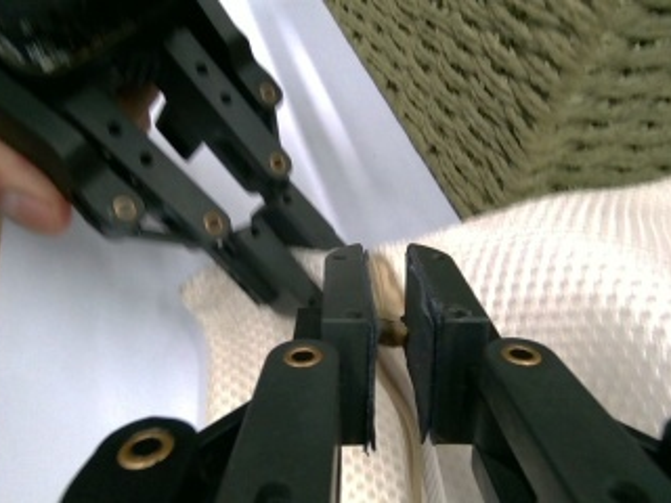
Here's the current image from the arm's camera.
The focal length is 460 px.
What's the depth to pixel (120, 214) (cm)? 10.9 cm
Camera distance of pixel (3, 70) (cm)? 9.7 cm
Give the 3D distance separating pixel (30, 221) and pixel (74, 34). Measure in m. 0.045 m
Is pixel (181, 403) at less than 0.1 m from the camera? no
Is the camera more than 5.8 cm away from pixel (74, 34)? yes
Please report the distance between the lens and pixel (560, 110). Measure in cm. 14.2 cm
